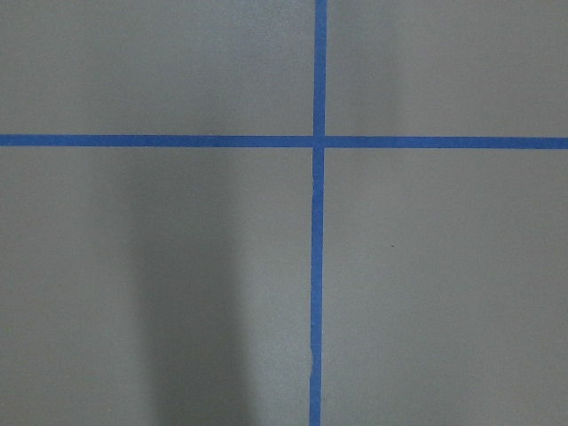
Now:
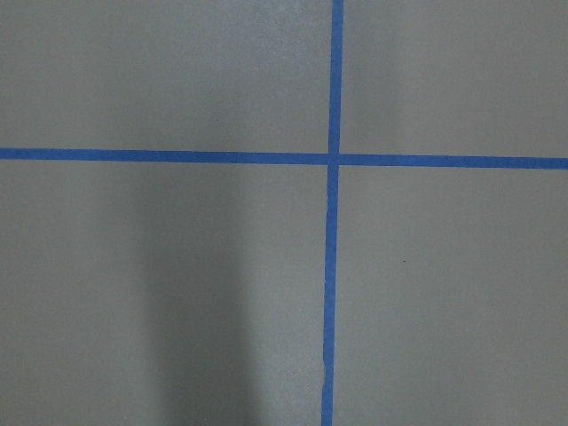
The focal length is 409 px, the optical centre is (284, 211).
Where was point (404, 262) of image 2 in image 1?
[393, 247]
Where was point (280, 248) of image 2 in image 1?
[265, 234]
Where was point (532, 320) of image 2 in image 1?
[525, 306]
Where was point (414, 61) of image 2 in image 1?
[402, 38]
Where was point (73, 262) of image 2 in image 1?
[54, 250]
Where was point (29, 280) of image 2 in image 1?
[11, 268]
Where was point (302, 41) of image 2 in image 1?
[285, 19]
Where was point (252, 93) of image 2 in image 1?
[234, 74]
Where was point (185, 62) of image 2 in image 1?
[164, 43]
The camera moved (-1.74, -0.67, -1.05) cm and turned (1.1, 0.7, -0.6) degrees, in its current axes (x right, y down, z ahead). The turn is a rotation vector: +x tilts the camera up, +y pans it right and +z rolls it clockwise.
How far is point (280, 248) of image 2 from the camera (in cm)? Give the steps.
Same point in image 1: (265, 234)
Lens distortion: small
Without the rotation = (265, 234) rotated by (-1.1, -0.7, 0.6) degrees = (260, 242)
Disparity in x = 260 − 280 = -20 px
Pixels from centre = 260 − 284 = -24 px
Depth = (focal length × move right − pixels from centre × move ahead) / disparity = (409 × (-1.74) − (-24) × (-1.05)) / (-20) = (-711.66 − 25.2) / (-20) = -736.86 / (-20) = 36.8 cm
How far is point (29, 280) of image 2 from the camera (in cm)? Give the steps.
Same point in image 1: (11, 268)
Lens distortion: small
Without the rotation = (11, 268) rotated by (-1.1, -0.7, 0.6) degrees = (2, 274)
Disparity in x = 2 − 29 = -27 px
Pixels from centre = 2 − 284 = -282 px
Depth = (focal length × move right − pixels from centre × move ahead) / disparity = (409 × (-1.74) − (-282) × (-1.05)) / (-27) = (-711.66 − 296.1) / (-27) = -1007.76 / (-27) = 37.3 cm
